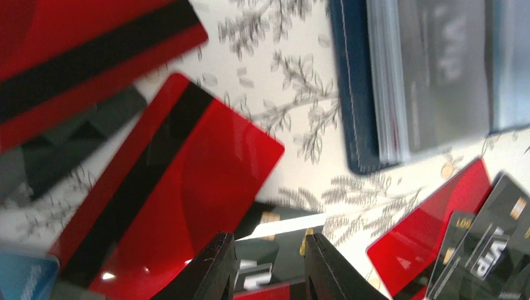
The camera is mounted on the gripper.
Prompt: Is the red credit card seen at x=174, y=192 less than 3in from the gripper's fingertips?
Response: yes

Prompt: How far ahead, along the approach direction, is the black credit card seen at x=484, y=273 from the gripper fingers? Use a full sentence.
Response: Ignoring sideways offset, the black credit card seen at x=484, y=273 is ahead of the fingertips along the gripper's axis by 4.6cm.

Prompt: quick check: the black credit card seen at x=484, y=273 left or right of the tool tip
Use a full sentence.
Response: From the hand's current position, the black credit card seen at x=484, y=273 is to the right.

